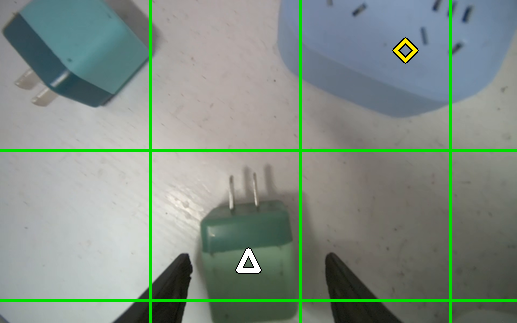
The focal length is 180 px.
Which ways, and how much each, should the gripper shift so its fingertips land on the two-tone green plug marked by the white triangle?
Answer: Left 0.3 cm; up 1.4 cm; back 0.9 cm.
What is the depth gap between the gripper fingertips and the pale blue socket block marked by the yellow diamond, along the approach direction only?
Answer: 2.4 cm.
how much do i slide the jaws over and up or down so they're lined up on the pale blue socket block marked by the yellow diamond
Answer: Right 6.3 cm; up 9.1 cm.
